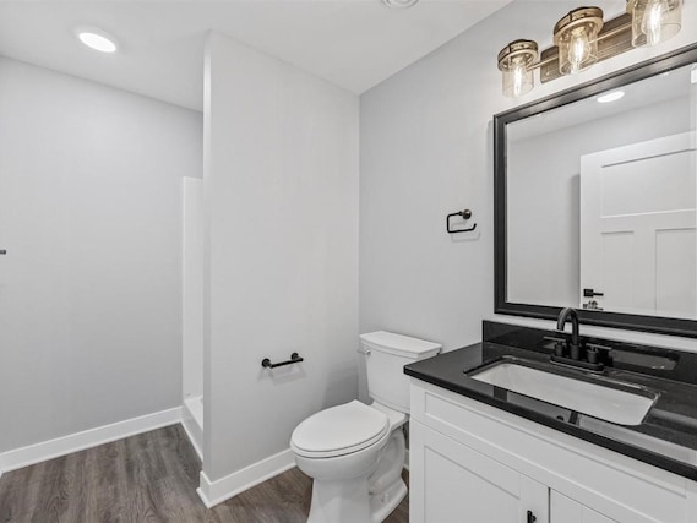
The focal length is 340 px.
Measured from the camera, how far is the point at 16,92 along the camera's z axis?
2.07 m

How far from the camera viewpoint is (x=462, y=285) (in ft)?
5.77

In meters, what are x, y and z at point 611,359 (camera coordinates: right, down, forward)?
(0.95, 0.35, 1.20)

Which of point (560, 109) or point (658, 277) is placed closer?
point (658, 277)

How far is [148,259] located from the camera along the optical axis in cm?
253

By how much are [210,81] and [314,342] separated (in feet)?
5.15

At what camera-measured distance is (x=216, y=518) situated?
5.47 ft

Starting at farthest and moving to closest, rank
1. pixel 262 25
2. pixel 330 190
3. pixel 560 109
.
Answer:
pixel 330 190
pixel 262 25
pixel 560 109

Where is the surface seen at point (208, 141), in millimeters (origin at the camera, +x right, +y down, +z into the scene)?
(-707, -612, 1787)

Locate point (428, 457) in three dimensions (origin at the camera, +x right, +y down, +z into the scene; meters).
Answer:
(0.29, 0.70, 1.22)

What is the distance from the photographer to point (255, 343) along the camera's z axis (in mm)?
1941

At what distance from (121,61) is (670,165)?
8.88ft

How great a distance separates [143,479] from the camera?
1.96 m

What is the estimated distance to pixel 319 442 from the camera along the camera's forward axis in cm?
148

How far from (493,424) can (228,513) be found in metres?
1.43

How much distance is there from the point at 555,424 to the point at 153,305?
8.43 ft

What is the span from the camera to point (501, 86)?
158 centimetres

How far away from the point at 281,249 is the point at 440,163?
1028 millimetres

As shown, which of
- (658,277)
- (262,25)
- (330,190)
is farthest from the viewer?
(330,190)

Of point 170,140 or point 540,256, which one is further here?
point 170,140

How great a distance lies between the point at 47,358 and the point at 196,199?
1.37m

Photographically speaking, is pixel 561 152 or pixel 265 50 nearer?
pixel 561 152

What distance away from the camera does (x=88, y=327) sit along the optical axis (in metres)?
2.31
